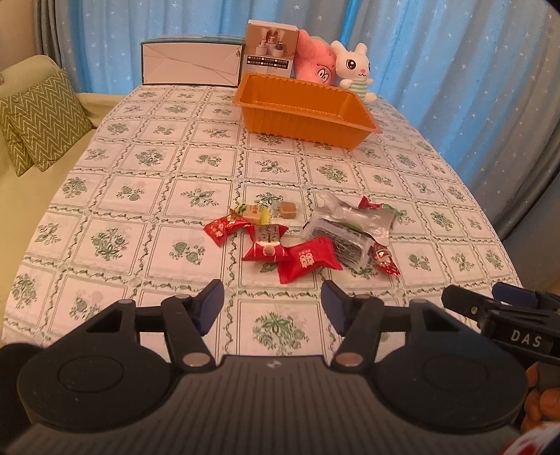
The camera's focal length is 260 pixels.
(1) Can you tell if the upright carton at pixel <271, 53> is closer to the camera than the orange tray at pixel <305, 119>? Return a boolean.
Solution: False
(2) Between the tabletop at pixel <140, 196> and the flat white box at pixel <191, 67>, which is further from where the shot was taken?
Solution: The flat white box.
(3) How far is the yellow candy at pixel <254, 212> beyond the flatter red packet at pixel <265, 250> as seen from the camera?
Solution: ~0.055 metres.
(4) I'd like the distance from the camera to the small red foil sweet at pixel <385, 261>.
Solution: ~0.293 metres.
